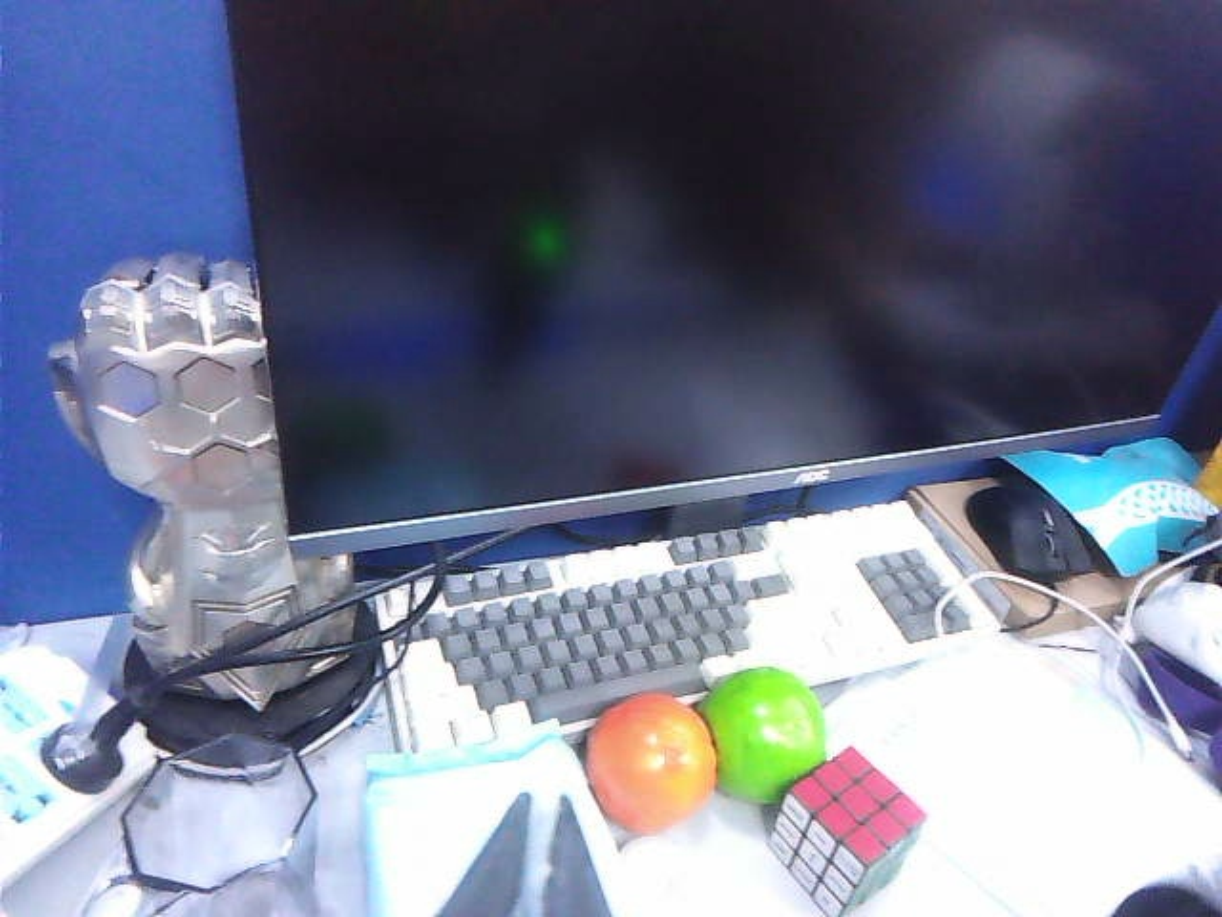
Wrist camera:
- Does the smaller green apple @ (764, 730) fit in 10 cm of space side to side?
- yes
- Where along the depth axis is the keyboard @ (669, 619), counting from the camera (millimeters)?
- I'd say 601 mm.
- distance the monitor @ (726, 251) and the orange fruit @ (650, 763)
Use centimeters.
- Roughly 27.8 cm.
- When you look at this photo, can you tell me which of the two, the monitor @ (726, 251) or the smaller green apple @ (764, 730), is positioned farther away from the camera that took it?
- That would be the smaller green apple.
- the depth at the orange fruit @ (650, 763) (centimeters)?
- 48.0 cm, roughly.
